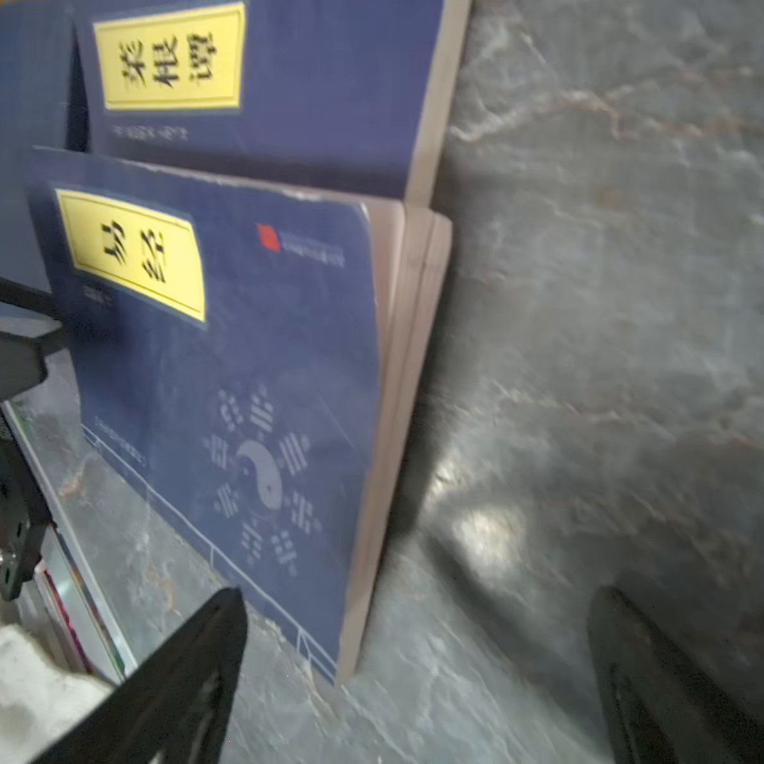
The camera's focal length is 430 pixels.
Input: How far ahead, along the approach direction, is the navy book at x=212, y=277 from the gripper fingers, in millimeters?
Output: 69 millimeters.
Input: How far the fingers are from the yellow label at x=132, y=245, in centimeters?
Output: 15.0 centimeters.
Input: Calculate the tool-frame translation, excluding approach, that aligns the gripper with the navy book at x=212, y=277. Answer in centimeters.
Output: Left: 6.1 centimeters, up: 5.2 centimeters.
